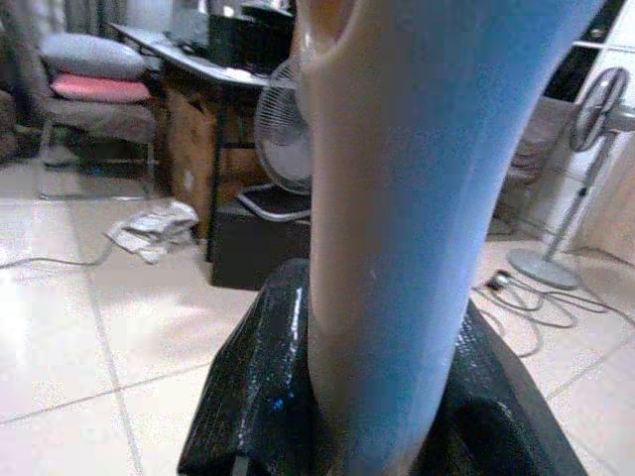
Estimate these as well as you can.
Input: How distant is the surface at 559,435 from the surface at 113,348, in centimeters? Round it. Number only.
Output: 115
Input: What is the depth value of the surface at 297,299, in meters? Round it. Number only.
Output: 0.07
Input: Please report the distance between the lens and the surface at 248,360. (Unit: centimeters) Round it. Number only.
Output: 6
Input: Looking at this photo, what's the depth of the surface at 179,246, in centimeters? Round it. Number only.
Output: 148
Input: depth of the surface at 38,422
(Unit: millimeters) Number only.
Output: 838
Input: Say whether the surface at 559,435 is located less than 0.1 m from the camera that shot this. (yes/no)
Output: yes
